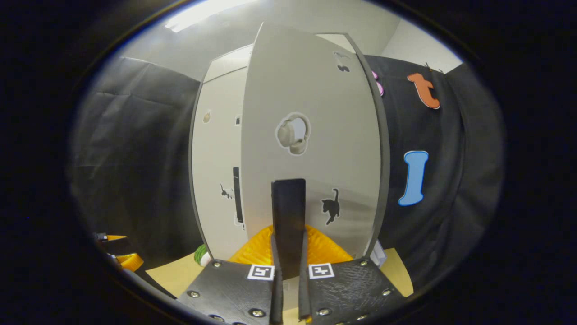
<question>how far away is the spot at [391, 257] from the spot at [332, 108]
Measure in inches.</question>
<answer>32.6</answer>
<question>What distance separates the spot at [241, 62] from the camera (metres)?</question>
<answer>0.140</answer>
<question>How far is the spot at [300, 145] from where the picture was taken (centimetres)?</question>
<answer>14.5</answer>
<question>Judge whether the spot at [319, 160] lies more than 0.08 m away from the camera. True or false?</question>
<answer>true</answer>
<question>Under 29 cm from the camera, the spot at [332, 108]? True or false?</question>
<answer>true</answer>
